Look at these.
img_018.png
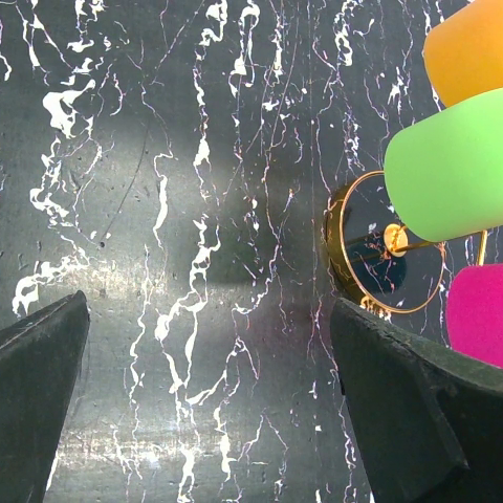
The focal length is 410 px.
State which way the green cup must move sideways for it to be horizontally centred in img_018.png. left
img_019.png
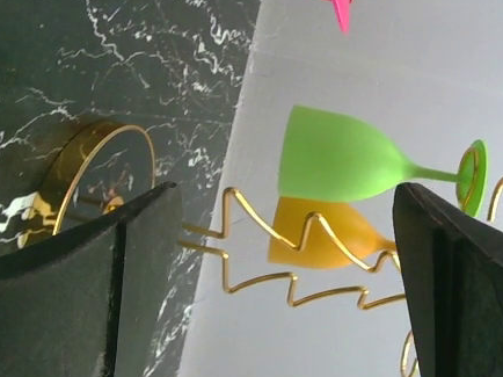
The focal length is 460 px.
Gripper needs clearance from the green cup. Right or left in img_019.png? left
